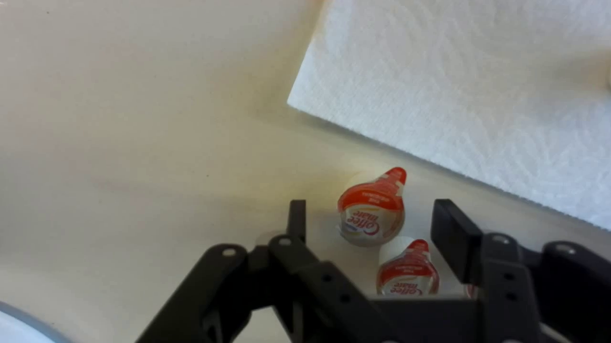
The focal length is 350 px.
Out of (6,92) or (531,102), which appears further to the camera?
(6,92)

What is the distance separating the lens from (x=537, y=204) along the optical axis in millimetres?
193

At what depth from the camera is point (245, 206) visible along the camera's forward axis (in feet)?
0.697

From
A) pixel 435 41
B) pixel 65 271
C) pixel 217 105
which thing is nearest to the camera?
pixel 435 41

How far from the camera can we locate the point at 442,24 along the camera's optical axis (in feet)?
0.521

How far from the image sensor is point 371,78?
16.8 centimetres

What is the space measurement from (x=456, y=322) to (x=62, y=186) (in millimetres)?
235

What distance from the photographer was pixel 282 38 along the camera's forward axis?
17.0cm

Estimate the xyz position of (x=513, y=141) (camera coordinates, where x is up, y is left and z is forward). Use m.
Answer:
(0.016, -0.102, 0.174)

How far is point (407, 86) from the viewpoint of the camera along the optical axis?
0.168m

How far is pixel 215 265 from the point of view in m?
0.108

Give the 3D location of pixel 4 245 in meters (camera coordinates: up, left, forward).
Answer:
(-0.051, 0.213, 0.247)

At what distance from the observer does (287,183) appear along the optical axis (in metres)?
0.203

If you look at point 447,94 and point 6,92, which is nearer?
point 447,94

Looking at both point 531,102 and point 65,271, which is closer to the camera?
point 531,102

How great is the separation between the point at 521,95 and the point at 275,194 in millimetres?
137

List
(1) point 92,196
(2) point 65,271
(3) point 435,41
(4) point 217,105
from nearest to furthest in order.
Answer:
(3) point 435,41
(4) point 217,105
(1) point 92,196
(2) point 65,271

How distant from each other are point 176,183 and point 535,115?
0.646 feet

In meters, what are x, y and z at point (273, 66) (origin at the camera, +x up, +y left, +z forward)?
(0.054, 0.017, 0.176)

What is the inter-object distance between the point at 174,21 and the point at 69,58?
64 mm

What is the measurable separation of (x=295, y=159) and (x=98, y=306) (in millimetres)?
196

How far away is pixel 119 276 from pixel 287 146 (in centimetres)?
16.0

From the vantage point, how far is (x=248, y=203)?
212 mm
